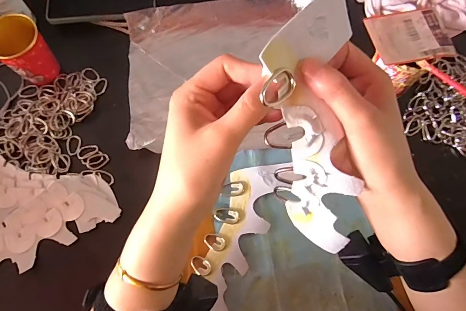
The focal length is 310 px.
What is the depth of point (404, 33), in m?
0.40
